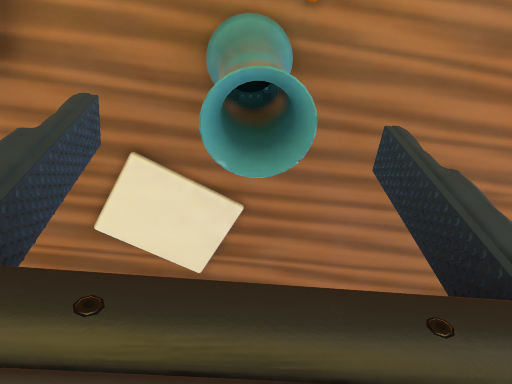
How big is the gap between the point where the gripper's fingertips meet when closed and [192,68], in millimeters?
129

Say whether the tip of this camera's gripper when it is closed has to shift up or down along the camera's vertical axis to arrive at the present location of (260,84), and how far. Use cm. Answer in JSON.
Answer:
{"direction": "up", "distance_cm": 5.0}

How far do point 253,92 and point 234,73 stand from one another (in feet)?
0.393

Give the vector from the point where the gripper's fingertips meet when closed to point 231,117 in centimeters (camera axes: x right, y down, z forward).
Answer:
(-0.7, -1.4, 3.4)

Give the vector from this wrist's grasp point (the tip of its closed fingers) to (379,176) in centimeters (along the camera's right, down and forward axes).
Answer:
(6.3, 1.9, 0.1)

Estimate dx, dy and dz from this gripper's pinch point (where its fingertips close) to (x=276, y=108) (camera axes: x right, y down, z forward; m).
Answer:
(0.018, -0.021, 0.046)

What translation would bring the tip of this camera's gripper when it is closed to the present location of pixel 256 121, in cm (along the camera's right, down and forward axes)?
(0.6, -1.3, 4.4)

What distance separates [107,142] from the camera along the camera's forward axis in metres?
0.338

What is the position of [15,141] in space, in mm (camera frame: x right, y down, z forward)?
(-77, -16, 143)

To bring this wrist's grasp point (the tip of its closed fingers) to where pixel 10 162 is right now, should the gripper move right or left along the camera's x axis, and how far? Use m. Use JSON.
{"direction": "left", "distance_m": 0.066}

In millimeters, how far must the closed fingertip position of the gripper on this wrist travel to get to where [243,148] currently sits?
9

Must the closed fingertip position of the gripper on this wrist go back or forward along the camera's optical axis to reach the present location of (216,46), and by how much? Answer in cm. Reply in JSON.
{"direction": "forward", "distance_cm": 8.8}

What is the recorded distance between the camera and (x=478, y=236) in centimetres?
12.7

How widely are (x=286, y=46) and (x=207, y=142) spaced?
13.3 cm

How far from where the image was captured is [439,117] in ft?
1.114

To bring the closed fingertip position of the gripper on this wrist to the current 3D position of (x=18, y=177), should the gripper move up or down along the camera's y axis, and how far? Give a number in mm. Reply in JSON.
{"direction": "down", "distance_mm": 22}

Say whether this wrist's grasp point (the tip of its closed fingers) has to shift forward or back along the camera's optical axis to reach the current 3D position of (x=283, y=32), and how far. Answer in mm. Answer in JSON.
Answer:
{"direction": "forward", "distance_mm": 92}

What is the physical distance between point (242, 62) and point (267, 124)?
37 millimetres

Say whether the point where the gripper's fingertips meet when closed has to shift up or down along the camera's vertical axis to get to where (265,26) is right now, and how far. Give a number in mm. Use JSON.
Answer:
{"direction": "up", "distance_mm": 81}

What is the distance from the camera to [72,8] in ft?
0.957
